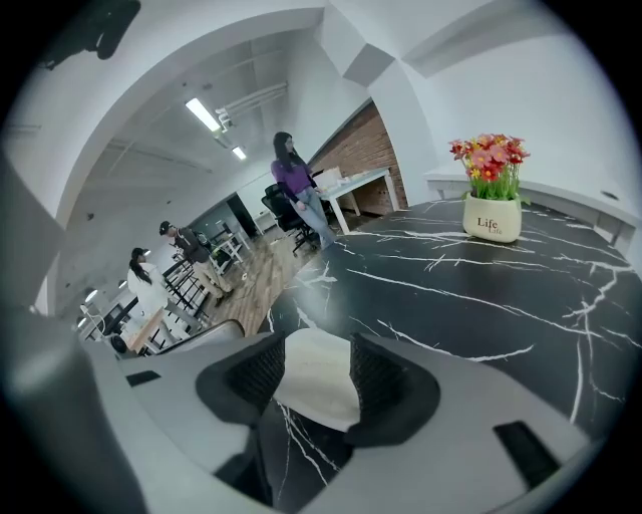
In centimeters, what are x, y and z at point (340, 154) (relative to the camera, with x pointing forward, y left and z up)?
(212.5, -34.5, 166.2)

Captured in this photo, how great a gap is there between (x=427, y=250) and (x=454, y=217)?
15.7cm

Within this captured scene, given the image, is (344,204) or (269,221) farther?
(269,221)

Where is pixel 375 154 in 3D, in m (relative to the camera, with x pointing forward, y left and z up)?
(1.481, -0.650, 1.198)

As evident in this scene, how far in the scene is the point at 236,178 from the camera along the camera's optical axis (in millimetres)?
4584

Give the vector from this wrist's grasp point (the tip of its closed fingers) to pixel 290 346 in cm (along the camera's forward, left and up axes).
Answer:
(4.0, 2.3, -4.0)

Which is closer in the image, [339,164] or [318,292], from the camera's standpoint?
[318,292]

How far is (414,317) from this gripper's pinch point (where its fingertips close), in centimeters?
15.7

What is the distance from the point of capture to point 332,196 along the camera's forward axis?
55.01 inches

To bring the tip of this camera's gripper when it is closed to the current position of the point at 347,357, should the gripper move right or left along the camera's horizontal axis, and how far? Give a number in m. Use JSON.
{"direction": "right", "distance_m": 0.035}

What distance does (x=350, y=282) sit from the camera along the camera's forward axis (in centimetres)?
29.9

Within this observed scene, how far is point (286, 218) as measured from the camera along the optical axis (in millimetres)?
2233

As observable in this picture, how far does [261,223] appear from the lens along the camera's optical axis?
5457mm

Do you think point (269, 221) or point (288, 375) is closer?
point (288, 375)

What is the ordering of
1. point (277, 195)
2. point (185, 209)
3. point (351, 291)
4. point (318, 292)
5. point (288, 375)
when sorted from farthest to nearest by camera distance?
point (185, 209), point (277, 195), point (318, 292), point (351, 291), point (288, 375)

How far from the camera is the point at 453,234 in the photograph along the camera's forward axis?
0.854ft

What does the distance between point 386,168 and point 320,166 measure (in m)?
2.14

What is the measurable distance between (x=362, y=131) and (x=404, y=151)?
822mm

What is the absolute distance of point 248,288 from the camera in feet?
7.79

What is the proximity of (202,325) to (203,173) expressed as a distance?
16.066 ft

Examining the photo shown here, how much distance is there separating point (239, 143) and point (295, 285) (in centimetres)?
504.0

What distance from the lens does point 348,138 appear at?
1710 millimetres

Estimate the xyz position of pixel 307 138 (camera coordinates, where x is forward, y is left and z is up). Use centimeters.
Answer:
(248.8, 22.0, 233.7)

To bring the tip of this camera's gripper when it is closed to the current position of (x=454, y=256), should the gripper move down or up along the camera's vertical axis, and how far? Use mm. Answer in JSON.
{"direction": "up", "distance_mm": 57}

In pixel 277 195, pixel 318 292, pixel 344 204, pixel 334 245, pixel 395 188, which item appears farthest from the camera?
pixel 344 204

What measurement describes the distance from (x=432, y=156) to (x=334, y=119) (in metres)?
1.42

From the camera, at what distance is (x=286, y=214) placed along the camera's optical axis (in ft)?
7.29
